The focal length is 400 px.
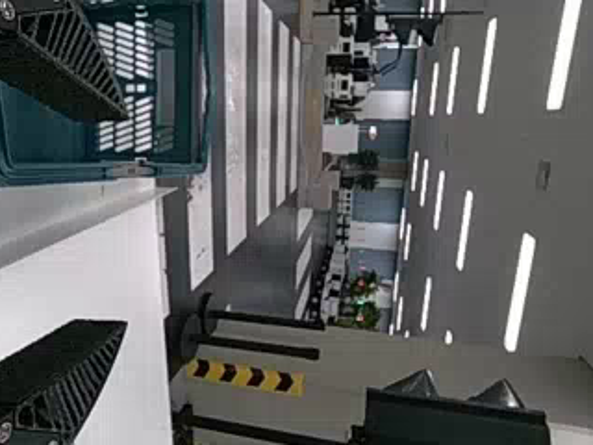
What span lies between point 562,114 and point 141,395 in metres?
4.028

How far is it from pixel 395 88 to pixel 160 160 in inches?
545.54

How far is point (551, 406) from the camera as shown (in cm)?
246.6

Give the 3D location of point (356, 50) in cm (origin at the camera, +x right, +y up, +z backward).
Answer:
(134.4, 388.7, -916.7)

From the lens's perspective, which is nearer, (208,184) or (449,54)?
(208,184)

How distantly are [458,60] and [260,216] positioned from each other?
18.272 feet

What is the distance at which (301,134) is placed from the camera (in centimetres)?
654.4

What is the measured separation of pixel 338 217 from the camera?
47.764 ft

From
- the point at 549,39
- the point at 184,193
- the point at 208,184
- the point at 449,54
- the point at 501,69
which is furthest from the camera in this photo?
the point at 449,54

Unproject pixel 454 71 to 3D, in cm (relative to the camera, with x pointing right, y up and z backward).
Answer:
(302.0, 290.4, -788.5)

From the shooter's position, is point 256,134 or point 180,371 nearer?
point 180,371

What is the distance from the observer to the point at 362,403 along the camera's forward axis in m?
2.485

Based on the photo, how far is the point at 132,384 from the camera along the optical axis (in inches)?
24.93

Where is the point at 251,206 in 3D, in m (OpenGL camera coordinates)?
(-0.460, 0.157, -3.992)

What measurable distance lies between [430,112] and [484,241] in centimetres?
569.3

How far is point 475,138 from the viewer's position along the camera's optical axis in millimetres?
6232

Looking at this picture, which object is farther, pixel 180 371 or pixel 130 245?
pixel 180 371

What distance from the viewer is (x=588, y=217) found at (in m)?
3.043

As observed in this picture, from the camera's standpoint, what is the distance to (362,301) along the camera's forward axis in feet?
34.374

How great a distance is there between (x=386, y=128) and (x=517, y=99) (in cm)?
918.8

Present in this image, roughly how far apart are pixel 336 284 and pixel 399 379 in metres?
7.669

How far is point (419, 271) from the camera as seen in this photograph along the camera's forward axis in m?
9.990

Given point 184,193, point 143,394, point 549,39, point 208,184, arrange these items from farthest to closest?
point 549,39 > point 208,184 > point 184,193 > point 143,394
